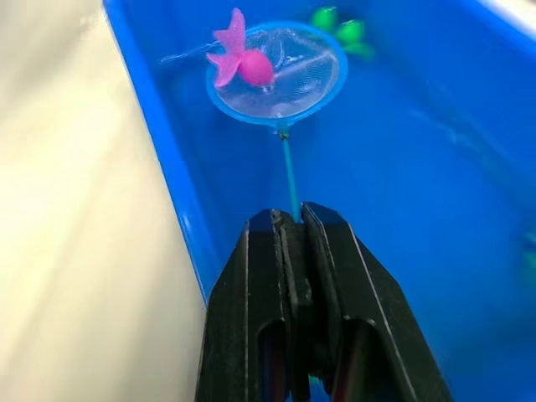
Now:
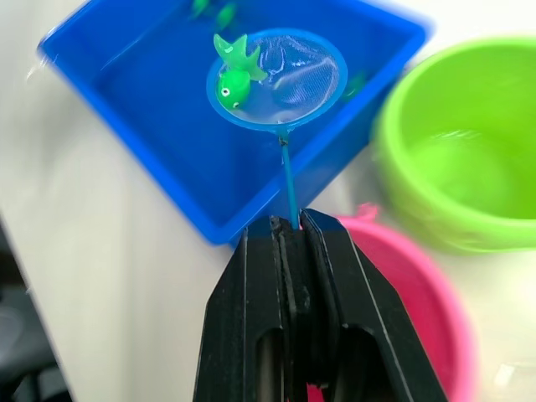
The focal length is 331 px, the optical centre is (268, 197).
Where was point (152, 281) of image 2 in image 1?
[118, 391]
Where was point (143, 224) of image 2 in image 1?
[140, 288]
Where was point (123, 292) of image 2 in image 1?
[68, 388]
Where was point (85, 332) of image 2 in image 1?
out of view
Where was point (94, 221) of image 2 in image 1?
[75, 250]
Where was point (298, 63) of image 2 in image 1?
moved
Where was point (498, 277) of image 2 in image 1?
out of view
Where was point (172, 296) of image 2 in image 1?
out of view
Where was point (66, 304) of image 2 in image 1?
out of view
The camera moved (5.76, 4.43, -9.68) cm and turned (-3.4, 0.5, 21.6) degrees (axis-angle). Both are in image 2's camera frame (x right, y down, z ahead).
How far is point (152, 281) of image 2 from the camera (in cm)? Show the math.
Same point in image 1: (118, 391)
Lens distortion: small
Corrected for the turn = (118, 391) rotated by (3.4, -0.5, -21.6) degrees = (196, 406)
Shift in y = 406 - 281 = 125 px
Pixels from centre = 406 - 197 = 209 px
Depth = (focal length × move down - pixels from centre × move ahead) / shift = (331 × 4.43 - 209 × (-9.68)) / 125 = (1466.33 - (-2023.12)) / 125 = 3489.45 / 125 = 27.9 cm
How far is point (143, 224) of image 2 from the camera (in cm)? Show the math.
Same point in image 1: (140, 288)
Lens distortion: small
Corrected for the turn = (140, 288) rotated by (3.4, -0.5, -21.6) degrees = (177, 308)
Shift in y = 308 - 224 = 84 px
Pixels from centre = 308 - 197 = 111 px
Depth = (focal length × move down - pixels from centre × move ahead) / shift = (331 × 4.43 - 111 × (-9.68)) / 84 = (1466.33 - (-1074.48)) / 84 = 2540.81 / 84 = 30.2 cm
